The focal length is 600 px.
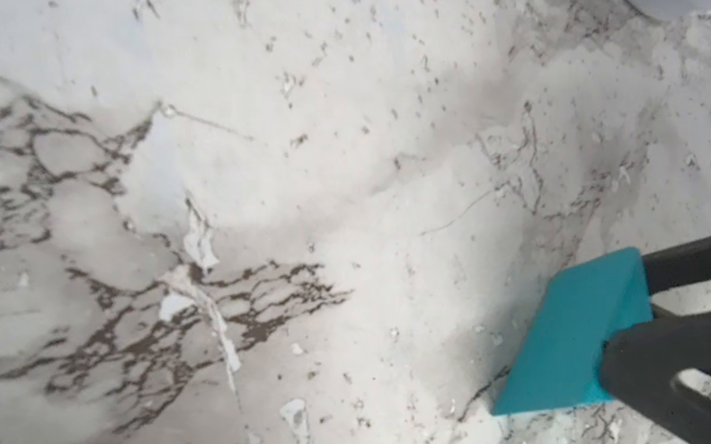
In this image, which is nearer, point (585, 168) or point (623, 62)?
point (585, 168)

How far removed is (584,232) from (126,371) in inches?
6.59

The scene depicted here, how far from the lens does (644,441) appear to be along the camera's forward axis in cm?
21.0

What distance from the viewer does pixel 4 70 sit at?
0.376 feet

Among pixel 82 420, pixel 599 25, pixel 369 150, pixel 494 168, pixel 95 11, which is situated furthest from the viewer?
pixel 599 25

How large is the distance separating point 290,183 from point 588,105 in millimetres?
145

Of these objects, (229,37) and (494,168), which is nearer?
(229,37)

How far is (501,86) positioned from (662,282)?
0.08 metres

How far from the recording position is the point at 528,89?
222mm

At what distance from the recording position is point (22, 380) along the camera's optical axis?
10.0cm

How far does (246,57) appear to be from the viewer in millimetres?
150

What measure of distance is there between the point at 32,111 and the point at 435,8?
12.8cm

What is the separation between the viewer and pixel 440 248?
0.17m

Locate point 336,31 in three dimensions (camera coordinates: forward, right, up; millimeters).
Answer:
(172, -6, 46)

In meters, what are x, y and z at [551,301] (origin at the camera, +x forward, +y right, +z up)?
(0.184, 0.058, -0.023)

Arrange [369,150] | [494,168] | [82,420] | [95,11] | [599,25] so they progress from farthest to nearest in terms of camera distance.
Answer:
1. [599,25]
2. [494,168]
3. [369,150]
4. [95,11]
5. [82,420]

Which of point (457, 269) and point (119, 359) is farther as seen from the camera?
point (457, 269)

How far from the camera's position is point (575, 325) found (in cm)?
16.7

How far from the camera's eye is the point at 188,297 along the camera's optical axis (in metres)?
0.12

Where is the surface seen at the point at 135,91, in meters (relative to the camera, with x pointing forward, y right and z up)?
(0.130, -0.046, 0.025)

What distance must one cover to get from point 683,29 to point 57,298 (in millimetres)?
319

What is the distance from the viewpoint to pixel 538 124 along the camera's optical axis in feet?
0.72

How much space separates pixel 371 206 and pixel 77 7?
0.258 feet
